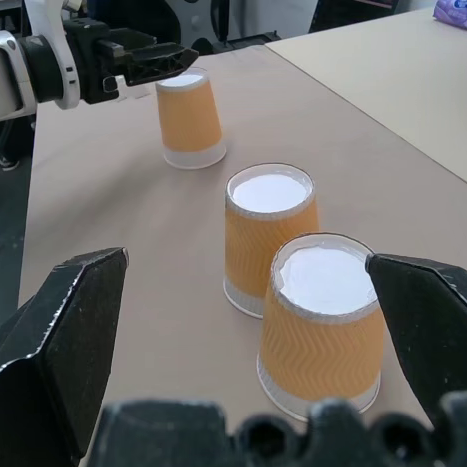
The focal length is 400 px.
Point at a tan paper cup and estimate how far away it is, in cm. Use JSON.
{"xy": [324, 324], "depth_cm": 16.5}
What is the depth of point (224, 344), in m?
0.255
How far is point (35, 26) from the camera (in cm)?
29.7
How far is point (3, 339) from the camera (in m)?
0.060
